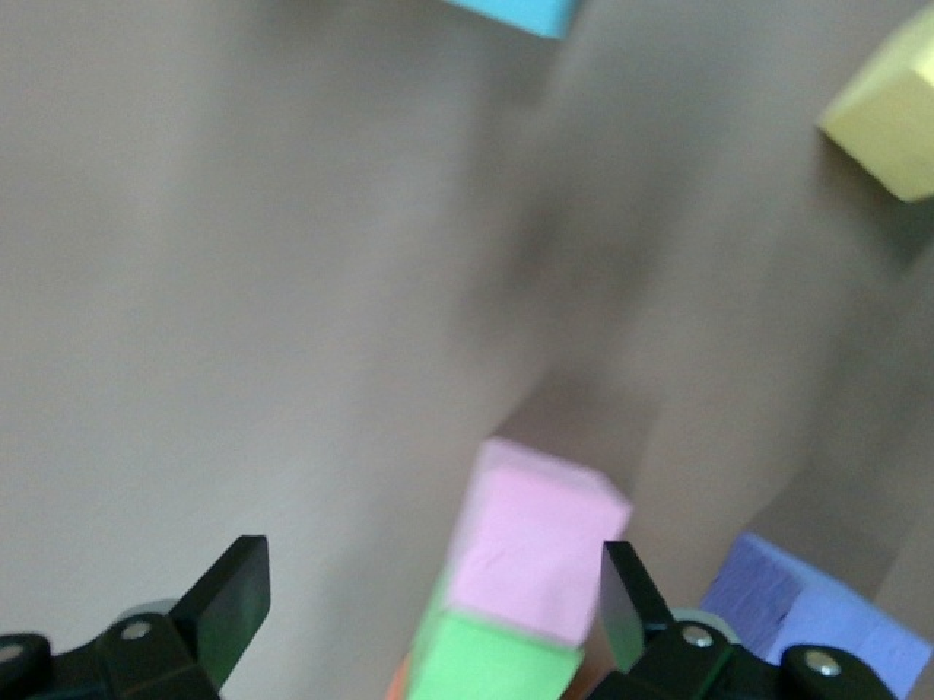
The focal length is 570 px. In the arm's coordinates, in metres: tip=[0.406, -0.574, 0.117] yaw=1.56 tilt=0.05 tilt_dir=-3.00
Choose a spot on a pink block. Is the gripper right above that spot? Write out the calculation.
Pink block: pixel (540, 516)
Spot straight below the gripper: (453, 470)
Gap right in the image ~ 0.037 m
Gap up in the image ~ -0.005 m
Image right, in the arm's axes = (cos(yaw), sin(yaw)) = (cos(1.56), sin(1.56)) = (0.011, 1.000)
Image up, in the arm's axes = (-sin(yaw), cos(yaw)) = (-1.000, 0.011)
Move = gap right * image right + gap up * image up = 0.037 * (0.011, 1.000) + (-0.005) * (-1.000, 0.011) = (0.005, 0.037) m
New position = tip + move = (0.406, -0.574) + (0.005, 0.037) = (0.411, -0.537) m
Length of the move = sqrt(0.005**2 + 0.037**2) = 0.037 m
Lined up (within 0.02 m)? 0.037 >= 0.02, so no
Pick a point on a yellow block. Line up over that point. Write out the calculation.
Yellow block: pixel (880, 120)
Spot straight below the gripper: (453, 470)
Gap right in the image ~ 0.192 m
Gap up in the image ~ 0.159 m
Image right, in the arm's axes = (cos(yaw), sin(yaw)) = (cos(1.56), sin(1.56)) = (0.011, 1.000)
Image up, in the arm's axes = (-sin(yaw), cos(yaw)) = (-1.000, 0.011)
Move = gap right * image right + gap up * image up = 0.192 * (0.011, 1.000) + 0.159 * (-1.000, 0.011) = (-0.157, 0.194) m
New position = tip + move = (0.406, -0.574) + (-0.157, 0.194) = (0.249, -0.380) m
Length of the move = sqrt((-0.157)**2 + 0.194**2) = 0.250 m
Already lined up (within 0.02 m)? 0.250 >= 0.02, so no
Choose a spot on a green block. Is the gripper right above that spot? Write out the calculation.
Green block: pixel (464, 656)
Spot straight below the gripper: (453, 470)
Gap right in the image ~ 0.007 m
Gap up in the image ~ -0.056 m
Image right, in the arm's axes = (cos(yaw), sin(yaw)) = (cos(1.56), sin(1.56)) = (0.011, 1.000)
Image up, in the arm's axes = (-sin(yaw), cos(yaw)) = (-1.000, 0.011)
Move = gap right * image right + gap up * image up = 0.007 * (0.011, 1.000) + (-0.056) * (-1.000, 0.011) = (0.056, 0.006) m
New position = tip + move = (0.406, -0.574) + (0.056, 0.006) = (0.462, -0.568) m
Length of the move = sqrt(0.056**2 + 0.006**2) = 0.056 m
Lined up (within 0.02 m)? 0.056 >= 0.02, so no
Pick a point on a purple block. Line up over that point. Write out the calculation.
Purple block: pixel (780, 601)
Spot straight below the gripper: (453, 470)
Gap right in the image ~ 0.141 m
Gap up in the image ~ -0.047 m
Image right, in the arm's axes = (cos(yaw), sin(yaw)) = (cos(1.56), sin(1.56)) = (0.011, 1.000)
Image up, in the arm's axes = (-sin(yaw), cos(yaw)) = (-1.000, 0.011)
Move = gap right * image right + gap up * image up = 0.141 * (0.011, 1.000) + (-0.047) * (-1.000, 0.011) = (0.049, 0.140) m
New position = tip + move = (0.406, -0.574) + (0.049, 0.140) = (0.455, -0.434) m
Length of the move = sqrt(0.049**2 + 0.140**2) = 0.148 m
Already lined up (within 0.02 m)? 0.148 >= 0.02, so no
